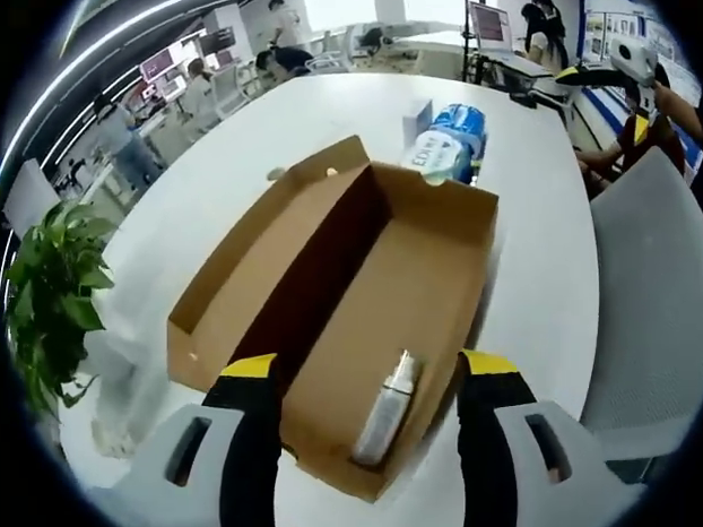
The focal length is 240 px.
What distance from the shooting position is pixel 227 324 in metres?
0.21

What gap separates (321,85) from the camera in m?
0.73

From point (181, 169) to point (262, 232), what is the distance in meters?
0.56

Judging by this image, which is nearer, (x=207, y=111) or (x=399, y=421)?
(x=399, y=421)

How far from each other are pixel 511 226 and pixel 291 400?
1.177 feet

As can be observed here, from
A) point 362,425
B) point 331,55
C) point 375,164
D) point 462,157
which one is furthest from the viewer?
point 331,55

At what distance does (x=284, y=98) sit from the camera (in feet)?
2.35

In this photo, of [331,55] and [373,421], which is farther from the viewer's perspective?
[331,55]

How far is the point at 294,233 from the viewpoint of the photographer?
9.78 inches

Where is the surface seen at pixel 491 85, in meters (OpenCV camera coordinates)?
(1.187, -1.527, 1.366)

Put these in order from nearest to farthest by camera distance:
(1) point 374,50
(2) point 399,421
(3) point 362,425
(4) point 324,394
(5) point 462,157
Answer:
(2) point 399,421, (3) point 362,425, (4) point 324,394, (5) point 462,157, (1) point 374,50

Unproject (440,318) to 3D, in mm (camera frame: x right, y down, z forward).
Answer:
(94, 60, 240)

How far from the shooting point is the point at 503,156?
363 mm

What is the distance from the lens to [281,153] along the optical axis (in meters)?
0.47

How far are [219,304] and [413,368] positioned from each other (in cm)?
22.8

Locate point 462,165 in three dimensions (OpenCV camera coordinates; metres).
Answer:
(0.158, -0.139, 0.295)

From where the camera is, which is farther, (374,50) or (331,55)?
(374,50)

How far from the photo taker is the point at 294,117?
58.4cm

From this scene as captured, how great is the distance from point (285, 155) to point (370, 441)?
515mm

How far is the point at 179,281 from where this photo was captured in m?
0.34

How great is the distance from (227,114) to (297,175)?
2.27 metres

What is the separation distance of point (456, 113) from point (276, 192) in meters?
0.36

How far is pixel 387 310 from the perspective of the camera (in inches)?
10.12
